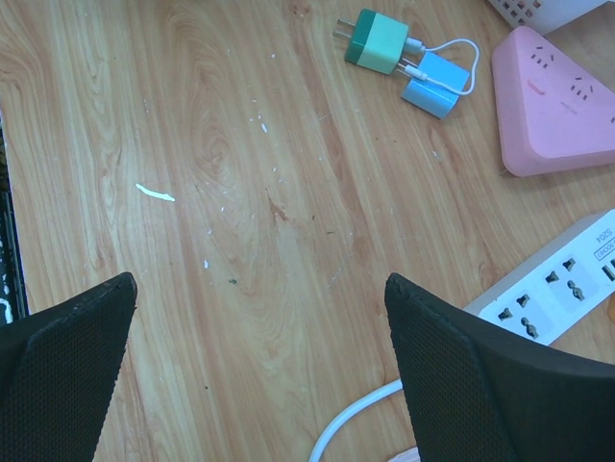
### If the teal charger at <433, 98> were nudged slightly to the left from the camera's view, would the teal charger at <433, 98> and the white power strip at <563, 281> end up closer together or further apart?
further apart

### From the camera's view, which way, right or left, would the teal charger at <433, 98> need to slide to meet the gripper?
left

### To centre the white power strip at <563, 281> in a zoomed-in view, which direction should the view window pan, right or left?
right

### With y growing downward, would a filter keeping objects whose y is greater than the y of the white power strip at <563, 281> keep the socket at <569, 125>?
no

